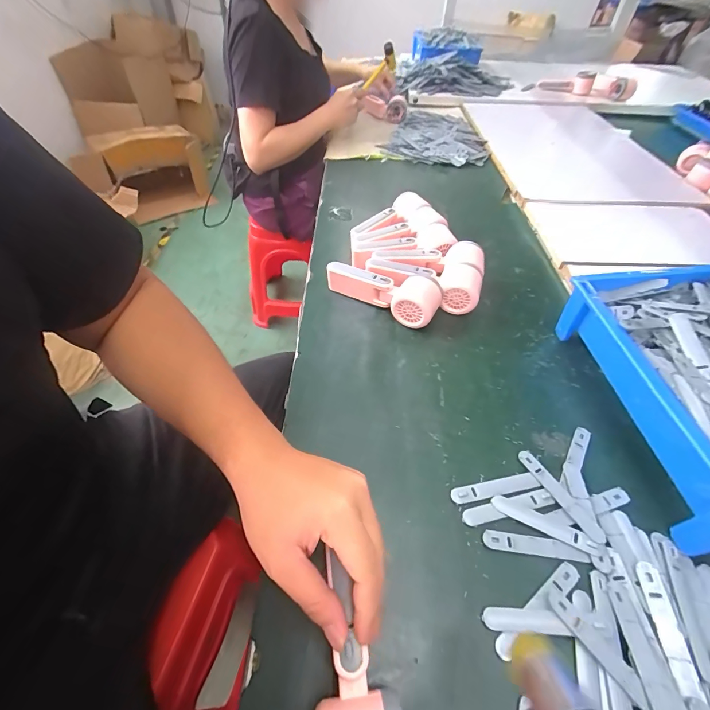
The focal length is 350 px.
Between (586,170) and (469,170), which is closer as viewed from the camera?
(469,170)

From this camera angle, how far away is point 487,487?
1.118 ft

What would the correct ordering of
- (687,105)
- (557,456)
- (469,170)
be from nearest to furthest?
1. (557,456)
2. (469,170)
3. (687,105)

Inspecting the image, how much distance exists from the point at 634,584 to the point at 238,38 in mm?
1159

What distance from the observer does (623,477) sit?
0.351 meters

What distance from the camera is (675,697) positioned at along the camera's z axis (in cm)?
24.2

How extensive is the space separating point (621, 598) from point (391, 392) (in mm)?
267

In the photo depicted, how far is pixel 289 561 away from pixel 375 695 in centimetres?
9.8

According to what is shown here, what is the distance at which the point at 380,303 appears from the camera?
1.639ft

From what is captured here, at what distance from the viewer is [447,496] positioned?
0.336 meters

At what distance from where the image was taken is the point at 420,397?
415mm

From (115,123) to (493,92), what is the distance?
2.042m

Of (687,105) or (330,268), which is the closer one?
(330,268)

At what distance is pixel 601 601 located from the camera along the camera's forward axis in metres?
0.281

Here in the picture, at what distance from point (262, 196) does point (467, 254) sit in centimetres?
78.2

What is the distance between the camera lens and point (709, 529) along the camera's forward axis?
29.1 centimetres

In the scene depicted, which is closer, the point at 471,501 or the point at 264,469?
the point at 264,469

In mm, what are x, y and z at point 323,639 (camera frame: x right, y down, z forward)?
(-24, 215, 262)

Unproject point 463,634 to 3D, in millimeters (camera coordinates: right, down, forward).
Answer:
(84, 216, 269)

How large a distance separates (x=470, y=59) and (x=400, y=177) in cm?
72.0

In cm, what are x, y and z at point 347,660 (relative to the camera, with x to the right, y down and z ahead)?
(-0.5, 19.5, 22.2)

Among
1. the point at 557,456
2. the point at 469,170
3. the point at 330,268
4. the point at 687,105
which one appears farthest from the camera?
the point at 687,105

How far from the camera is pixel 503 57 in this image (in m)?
1.516
